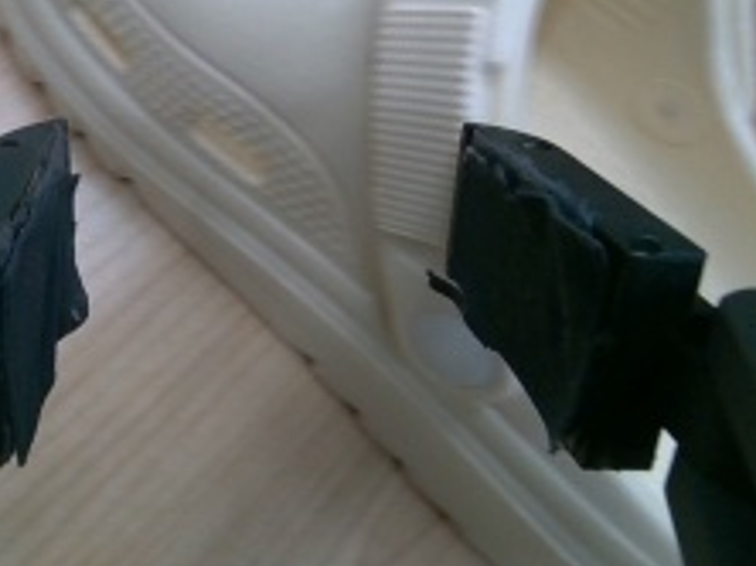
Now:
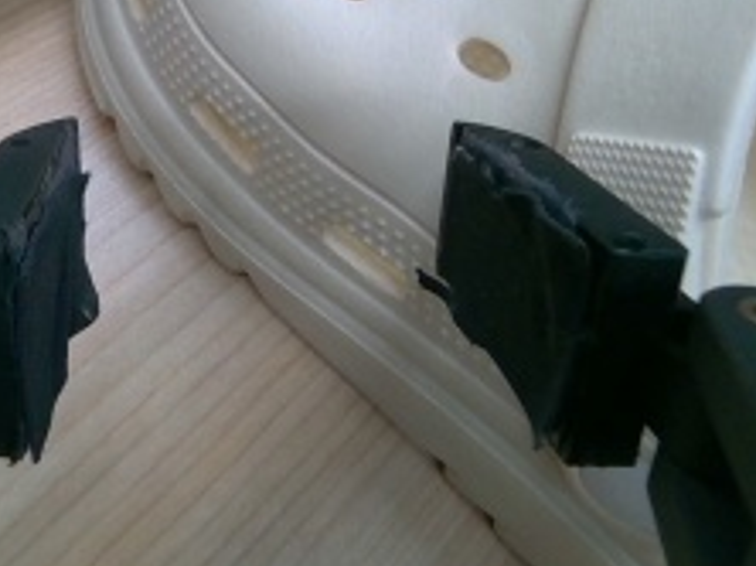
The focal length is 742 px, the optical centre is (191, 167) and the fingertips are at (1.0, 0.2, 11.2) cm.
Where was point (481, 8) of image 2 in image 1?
out of view
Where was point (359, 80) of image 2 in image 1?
out of view
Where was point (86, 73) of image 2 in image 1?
out of view
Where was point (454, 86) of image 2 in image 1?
out of view
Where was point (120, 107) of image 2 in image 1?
[12, 18]
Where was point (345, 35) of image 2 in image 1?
out of view
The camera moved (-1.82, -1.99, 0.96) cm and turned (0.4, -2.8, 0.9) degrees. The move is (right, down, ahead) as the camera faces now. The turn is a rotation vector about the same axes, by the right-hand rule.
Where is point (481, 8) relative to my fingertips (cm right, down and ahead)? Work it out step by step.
Same point in image 1: out of view, so can't triangulate
Estimated depth ≈ 12.1 cm
Right of the camera = (x − centre x) × depth ÷ focal length = (481 − 191) × 12.1 ÷ 742 = 4.7 cm
Down from the camera = (y − centre y) × depth ÷ focal length = (8 − 167) × 12.1 ÷ 742 = -2.6 cm
Offset = (right, down, depth) − fingertips = (4.7, -2.6, 12.1) − (1.0, 0.2, 11.2) = (3.7, -2.8, 0.9) cm
Would closing now pinch that exact spot? no
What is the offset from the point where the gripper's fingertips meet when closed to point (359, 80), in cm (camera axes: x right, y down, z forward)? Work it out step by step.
Same point in image 1: out of view, so can't triangulate
Estimated depth ≈ 12.5 cm
Right of the camera = (x − centre x) × depth ÷ focal length = (359 − 191) × 12.5 ÷ 742 = 2.8 cm
Down from the camera = (y − centre y) × depth ÷ focal length = (80 − 167) × 12.5 ÷ 742 = -1.5 cm
Offset = (right, down, depth) − fingertips = (2.8, -1.5, 12.5) − (1.0, 0.2, 11.2) = (1.8, -1.7, 1.3) cm
Would closing now pinch that exact spot? no
